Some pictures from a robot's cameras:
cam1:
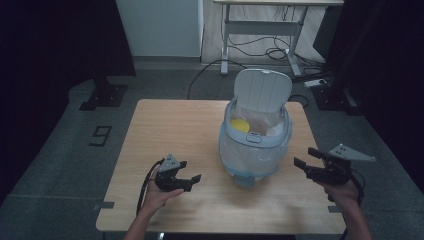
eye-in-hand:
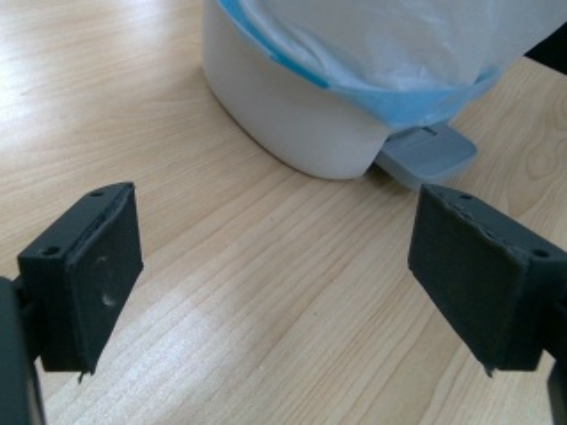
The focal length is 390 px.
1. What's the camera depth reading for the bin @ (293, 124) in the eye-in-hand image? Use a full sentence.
The bin @ (293, 124) in the eye-in-hand image lies at roughly 23.1 centimetres from the camera.
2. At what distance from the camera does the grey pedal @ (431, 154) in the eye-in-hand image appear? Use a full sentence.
In camera coordinates, the grey pedal @ (431, 154) in the eye-in-hand image has a depth of 24.8 centimetres.
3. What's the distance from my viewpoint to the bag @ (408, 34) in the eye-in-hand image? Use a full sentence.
The depth of the bag @ (408, 34) in the eye-in-hand image is 16.9 centimetres.
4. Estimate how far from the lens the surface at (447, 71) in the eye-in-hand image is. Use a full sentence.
From the look of it, the surface at (447, 71) in the eye-in-hand image is 18.9 centimetres from the camera.
